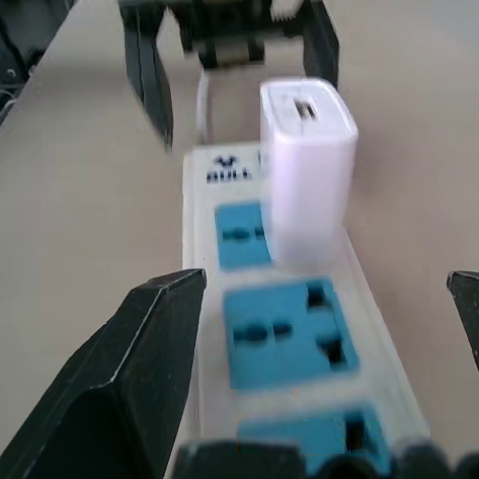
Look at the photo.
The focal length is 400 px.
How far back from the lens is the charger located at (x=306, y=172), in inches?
4.4 inches

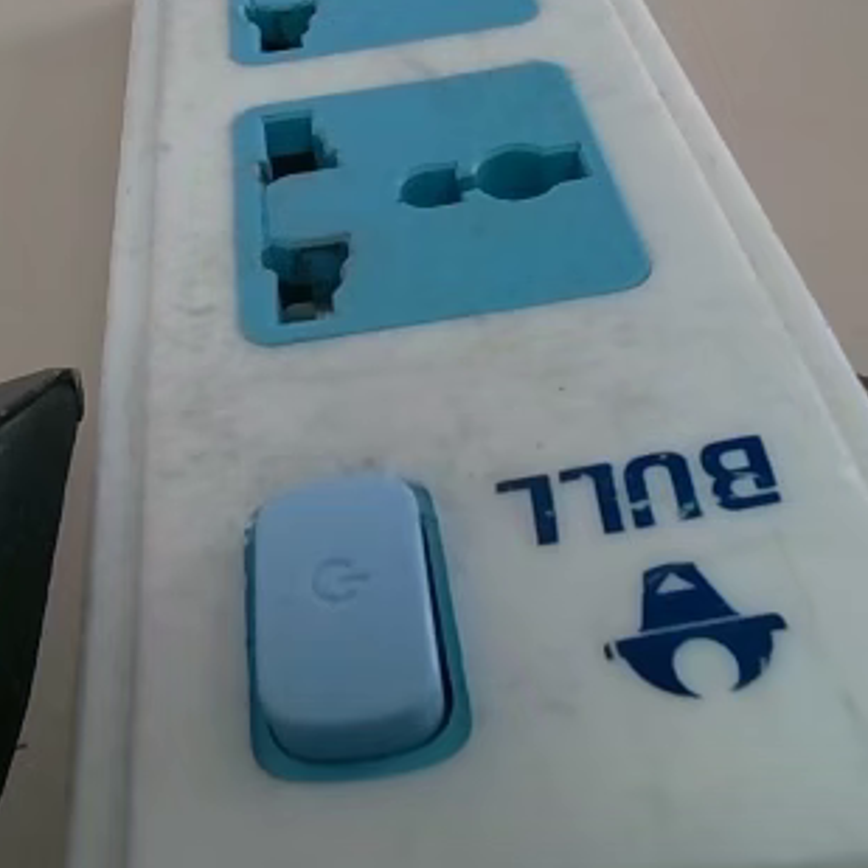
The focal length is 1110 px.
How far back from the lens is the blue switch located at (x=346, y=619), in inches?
2.7 inches

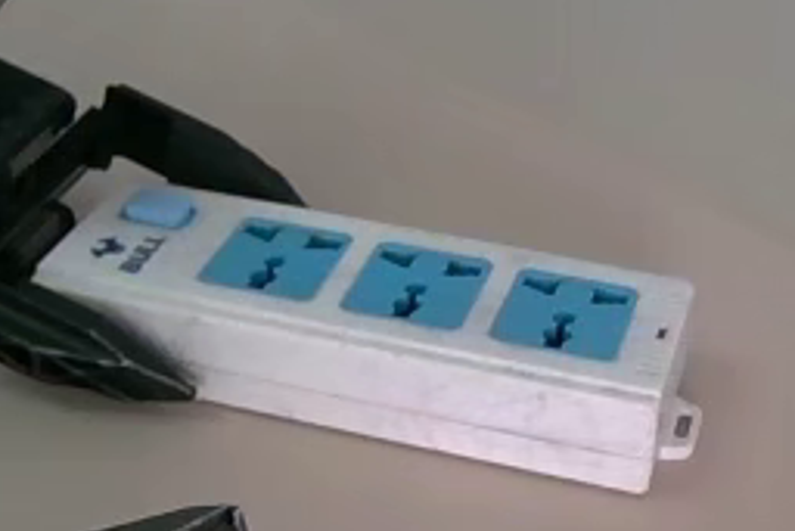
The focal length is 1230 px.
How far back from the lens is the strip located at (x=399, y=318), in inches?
12.5 inches

